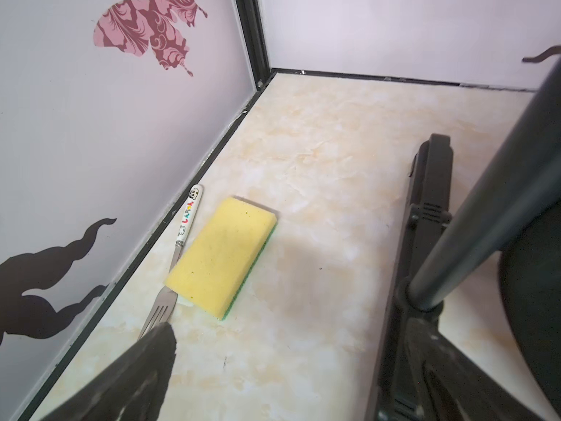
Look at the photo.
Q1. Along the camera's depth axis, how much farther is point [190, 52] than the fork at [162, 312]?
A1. about 0.113 m

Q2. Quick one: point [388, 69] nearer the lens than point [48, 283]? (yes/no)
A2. no

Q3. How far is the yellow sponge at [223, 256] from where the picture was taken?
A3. about 0.264 m

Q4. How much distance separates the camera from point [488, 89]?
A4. about 0.368 m

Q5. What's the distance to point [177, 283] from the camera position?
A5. about 0.254 m

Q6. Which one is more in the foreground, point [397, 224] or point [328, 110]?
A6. point [397, 224]

